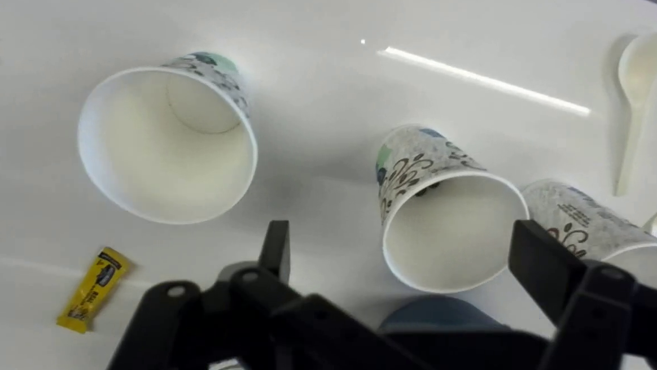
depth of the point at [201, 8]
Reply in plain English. Roughly 28.3 cm.
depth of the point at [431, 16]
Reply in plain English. Roughly 29.4 cm.
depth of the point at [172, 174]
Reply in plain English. Roughly 26.4 cm.
